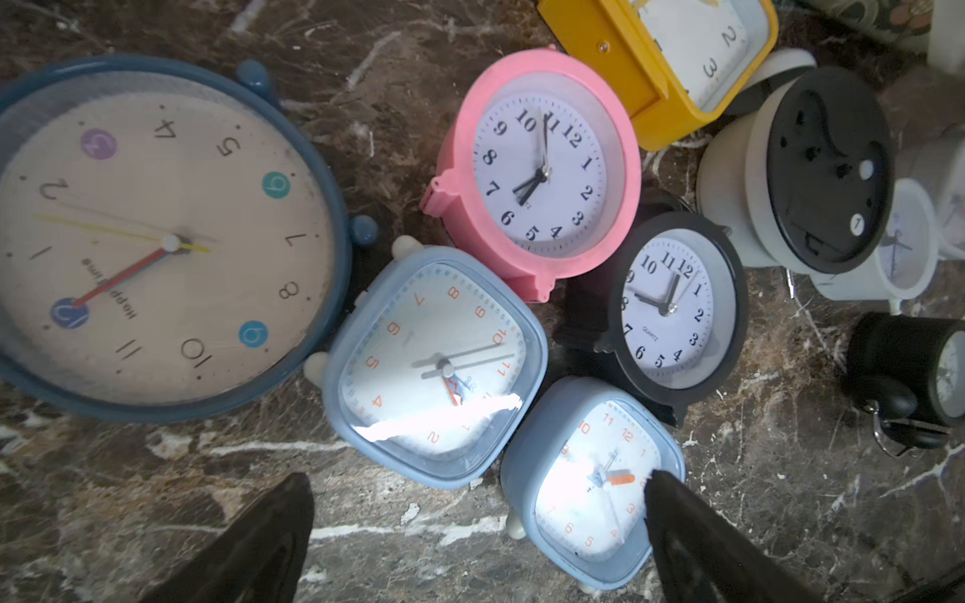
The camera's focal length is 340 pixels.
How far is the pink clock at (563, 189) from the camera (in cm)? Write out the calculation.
True span ≈ 10.1 cm
Edge pixels: (461, 106), (623, 238)
Span in the image = √((623 - 461)² + (238 - 106)²) = 209 px
Depth = focal length × true span / span in the image = 340 × 10.1 / 209 = 16.4 cm
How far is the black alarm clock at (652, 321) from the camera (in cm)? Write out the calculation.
True span ≈ 10.7 cm
Edge pixels: (612, 382), (716, 225)
Span in the image = √((716 - 612)² + (382 - 225)²) = 188 px
Depth = focal length × true span / span in the image = 340 × 10.7 / 188 = 19.4 cm
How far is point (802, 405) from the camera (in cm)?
28.3
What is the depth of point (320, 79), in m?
0.170
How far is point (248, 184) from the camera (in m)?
0.135
